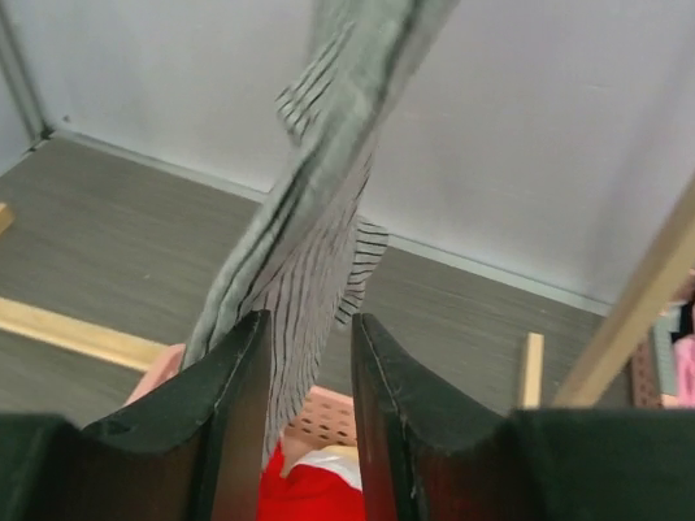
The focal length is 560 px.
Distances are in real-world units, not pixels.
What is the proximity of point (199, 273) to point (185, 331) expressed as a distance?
7.7 centimetres

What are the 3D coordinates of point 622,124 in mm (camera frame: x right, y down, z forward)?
(232, -115, 483)

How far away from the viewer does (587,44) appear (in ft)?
1.484

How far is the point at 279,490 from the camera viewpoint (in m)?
0.377

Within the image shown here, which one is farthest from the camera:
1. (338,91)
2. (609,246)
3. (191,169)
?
(191,169)

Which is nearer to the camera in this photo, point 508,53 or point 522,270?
point 508,53

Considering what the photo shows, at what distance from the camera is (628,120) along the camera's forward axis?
480mm

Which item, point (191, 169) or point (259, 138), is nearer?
point (259, 138)

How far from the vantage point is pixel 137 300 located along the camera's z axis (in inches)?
22.27

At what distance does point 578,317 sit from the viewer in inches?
23.06

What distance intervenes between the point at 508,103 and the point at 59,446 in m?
0.525

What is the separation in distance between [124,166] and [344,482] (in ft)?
1.688

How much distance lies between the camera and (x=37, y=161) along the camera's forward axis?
71.2cm

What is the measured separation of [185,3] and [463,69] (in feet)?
0.967

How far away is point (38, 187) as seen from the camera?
0.677 metres

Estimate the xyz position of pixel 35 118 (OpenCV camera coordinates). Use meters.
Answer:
(-0.442, -0.201, 0.768)

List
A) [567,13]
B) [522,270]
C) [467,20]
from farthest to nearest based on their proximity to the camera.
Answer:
[522,270] → [467,20] → [567,13]

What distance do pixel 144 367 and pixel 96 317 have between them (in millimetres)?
100

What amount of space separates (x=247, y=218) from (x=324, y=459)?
1.093 feet

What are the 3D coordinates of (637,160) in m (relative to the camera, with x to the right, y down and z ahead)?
(0.251, -0.087, 0.499)

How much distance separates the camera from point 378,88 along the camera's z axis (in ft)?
0.421

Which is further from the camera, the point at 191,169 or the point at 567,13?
the point at 191,169

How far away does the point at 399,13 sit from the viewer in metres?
0.121
